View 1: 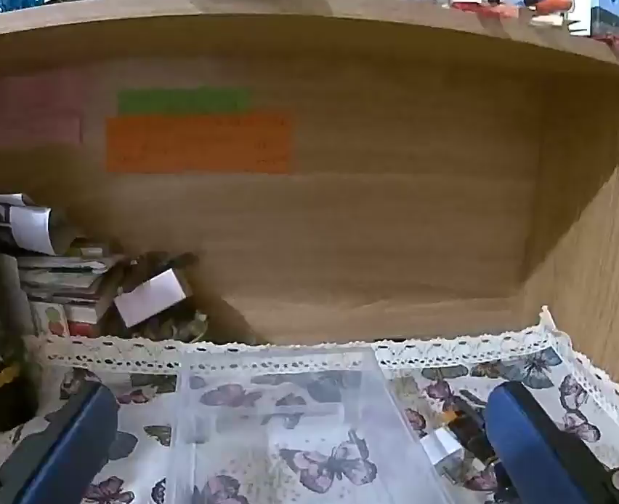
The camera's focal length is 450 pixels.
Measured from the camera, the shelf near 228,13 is 233 mm away.
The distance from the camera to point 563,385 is 423 mm.
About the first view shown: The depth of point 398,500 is 295 mm.
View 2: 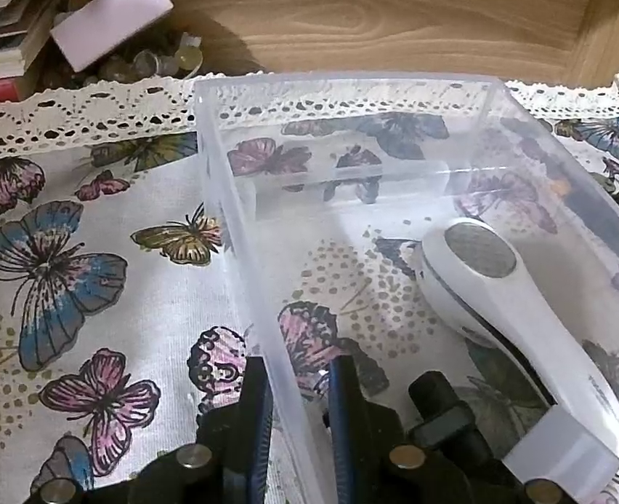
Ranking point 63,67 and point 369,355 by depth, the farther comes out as point 63,67.
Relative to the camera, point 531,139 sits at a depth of 197 mm.
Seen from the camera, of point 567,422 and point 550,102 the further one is point 550,102.
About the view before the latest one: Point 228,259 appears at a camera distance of 504 mm.
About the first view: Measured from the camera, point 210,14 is 233 mm away.
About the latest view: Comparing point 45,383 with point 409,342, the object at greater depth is point 409,342.
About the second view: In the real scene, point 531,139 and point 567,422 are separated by 135 mm, point to point.
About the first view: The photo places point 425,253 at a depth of 533 mm.
